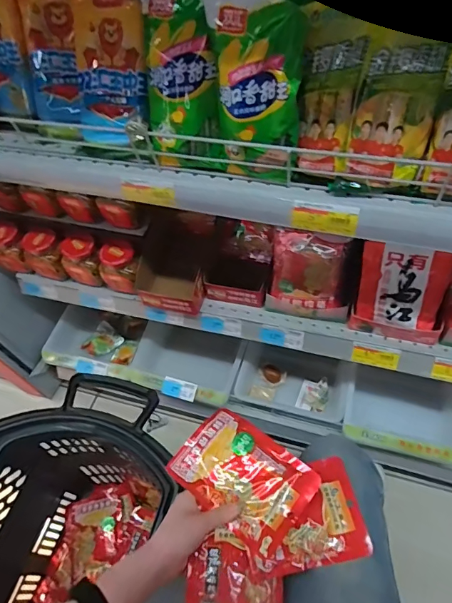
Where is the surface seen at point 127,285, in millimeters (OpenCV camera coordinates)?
(-189, -31, 794)

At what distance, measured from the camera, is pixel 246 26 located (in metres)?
0.407

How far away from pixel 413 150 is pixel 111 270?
546 mm

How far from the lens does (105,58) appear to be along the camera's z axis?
54.2 centimetres

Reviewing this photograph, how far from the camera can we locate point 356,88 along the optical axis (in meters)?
0.444

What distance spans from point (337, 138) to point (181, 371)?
0.728 metres

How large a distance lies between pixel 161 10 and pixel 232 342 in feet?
2.862

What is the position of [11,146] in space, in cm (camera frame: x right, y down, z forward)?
(-32.7, -23.6, 64.2)

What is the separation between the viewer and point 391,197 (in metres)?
0.493

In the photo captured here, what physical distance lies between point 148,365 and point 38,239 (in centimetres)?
40.5

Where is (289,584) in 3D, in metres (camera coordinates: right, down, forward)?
(0.073, 0.323, 0.461)

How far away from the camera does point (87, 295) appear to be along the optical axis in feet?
2.809

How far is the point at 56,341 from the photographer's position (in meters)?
1.060

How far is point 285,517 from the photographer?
474 millimetres

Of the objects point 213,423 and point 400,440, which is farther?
point 400,440

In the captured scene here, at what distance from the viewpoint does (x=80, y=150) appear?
24.15 inches

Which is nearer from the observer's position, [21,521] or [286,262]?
[286,262]

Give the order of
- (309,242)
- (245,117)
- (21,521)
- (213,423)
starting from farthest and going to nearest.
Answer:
(21,521), (309,242), (213,423), (245,117)

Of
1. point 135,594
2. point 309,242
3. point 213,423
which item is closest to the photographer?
point 135,594

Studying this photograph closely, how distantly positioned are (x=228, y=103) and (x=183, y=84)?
0.073 metres

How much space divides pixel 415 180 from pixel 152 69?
33.7 cm

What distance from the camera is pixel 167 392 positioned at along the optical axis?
0.928m
